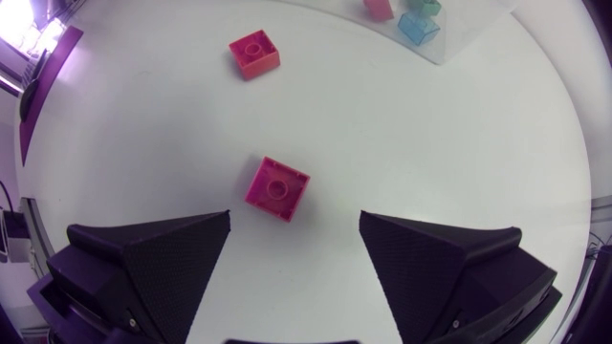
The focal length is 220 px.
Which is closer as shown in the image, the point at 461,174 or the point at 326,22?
the point at 461,174

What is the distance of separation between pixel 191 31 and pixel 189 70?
6.0 cm

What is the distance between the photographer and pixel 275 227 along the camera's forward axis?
0.149m

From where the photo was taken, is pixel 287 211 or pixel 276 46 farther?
pixel 276 46

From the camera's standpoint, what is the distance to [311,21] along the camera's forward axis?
0.185 meters

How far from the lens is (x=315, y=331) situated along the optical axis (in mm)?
131

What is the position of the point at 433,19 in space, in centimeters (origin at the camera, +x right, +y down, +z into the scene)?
(16.9, -17.5, 18.7)

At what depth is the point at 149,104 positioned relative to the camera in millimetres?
172

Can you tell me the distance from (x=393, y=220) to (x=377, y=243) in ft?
0.051

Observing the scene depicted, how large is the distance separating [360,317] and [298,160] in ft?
0.442

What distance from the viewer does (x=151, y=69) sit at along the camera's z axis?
181 millimetres

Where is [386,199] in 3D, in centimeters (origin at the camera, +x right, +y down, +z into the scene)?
(6.6, 2.8, 15.1)

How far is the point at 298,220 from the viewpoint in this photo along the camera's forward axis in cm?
14.9

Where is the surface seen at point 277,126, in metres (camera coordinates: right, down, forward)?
(-0.015, -0.026, 0.163)

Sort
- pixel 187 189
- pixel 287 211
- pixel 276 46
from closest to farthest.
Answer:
pixel 287 211, pixel 187 189, pixel 276 46

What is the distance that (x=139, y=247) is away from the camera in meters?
0.041

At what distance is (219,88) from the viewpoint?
172 mm

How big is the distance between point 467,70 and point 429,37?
6.4 cm

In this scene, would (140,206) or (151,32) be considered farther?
(151,32)

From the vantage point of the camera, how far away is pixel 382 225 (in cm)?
8.5

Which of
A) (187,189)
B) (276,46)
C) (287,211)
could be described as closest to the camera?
(287,211)

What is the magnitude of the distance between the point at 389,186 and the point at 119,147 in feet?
0.825

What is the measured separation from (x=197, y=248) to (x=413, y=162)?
15.8 centimetres
